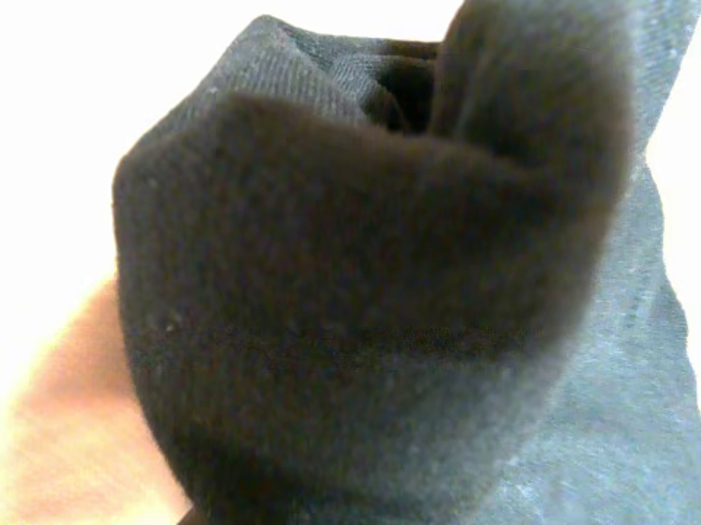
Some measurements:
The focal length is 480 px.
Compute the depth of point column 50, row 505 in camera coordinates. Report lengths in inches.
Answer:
I'd estimate 5.5 in.
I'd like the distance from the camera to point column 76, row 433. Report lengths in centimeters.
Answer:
14.6 cm or so.
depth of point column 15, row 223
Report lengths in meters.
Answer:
0.156 m or so.
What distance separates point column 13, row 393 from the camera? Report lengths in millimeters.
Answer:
Roughly 144 mm from the viewpoint.
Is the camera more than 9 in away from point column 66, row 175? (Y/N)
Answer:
N
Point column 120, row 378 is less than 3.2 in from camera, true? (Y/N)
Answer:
N
